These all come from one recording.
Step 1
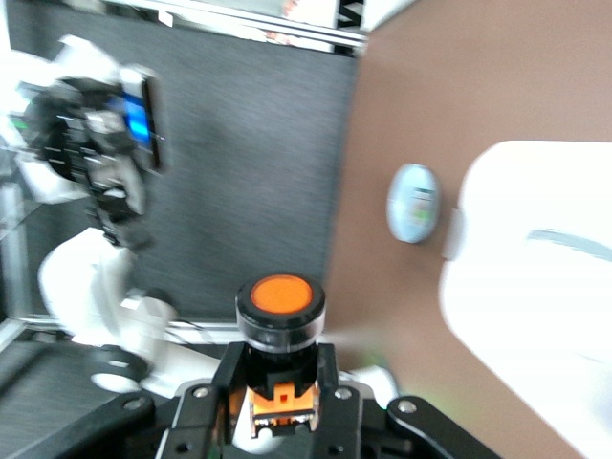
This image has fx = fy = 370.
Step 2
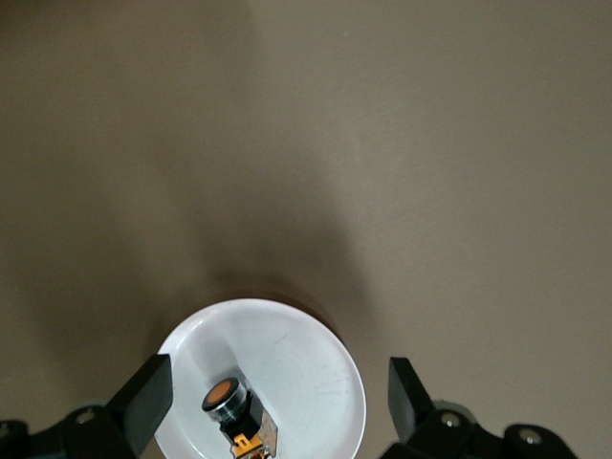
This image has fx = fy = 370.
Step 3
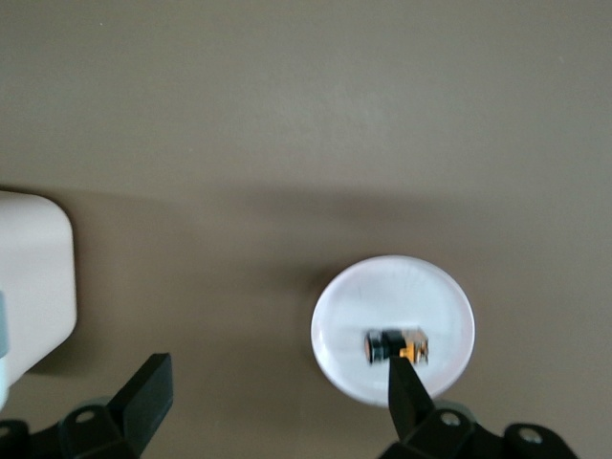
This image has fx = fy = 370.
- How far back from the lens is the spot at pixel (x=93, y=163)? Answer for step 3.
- 43.9 centimeters
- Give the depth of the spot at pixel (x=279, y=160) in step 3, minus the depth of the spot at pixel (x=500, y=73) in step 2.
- 13.0 centimeters
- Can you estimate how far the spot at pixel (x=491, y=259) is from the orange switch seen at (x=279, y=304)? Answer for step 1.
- 33.3 centimeters
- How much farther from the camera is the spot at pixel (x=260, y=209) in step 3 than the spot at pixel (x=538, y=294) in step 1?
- 9.7 centimeters
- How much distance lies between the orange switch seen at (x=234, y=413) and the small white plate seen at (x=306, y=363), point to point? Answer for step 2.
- 7.0 centimeters
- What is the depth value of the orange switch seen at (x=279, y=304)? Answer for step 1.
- 13.7 centimeters
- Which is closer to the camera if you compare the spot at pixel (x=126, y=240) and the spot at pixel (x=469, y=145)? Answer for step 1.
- the spot at pixel (x=126, y=240)
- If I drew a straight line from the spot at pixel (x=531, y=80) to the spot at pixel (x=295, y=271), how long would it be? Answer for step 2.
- 24.1 centimeters
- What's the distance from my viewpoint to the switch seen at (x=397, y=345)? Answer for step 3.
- 40.8 centimeters
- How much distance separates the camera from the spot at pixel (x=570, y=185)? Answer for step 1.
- 31.1 centimeters
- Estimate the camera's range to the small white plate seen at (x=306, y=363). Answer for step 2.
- 31.8 centimeters
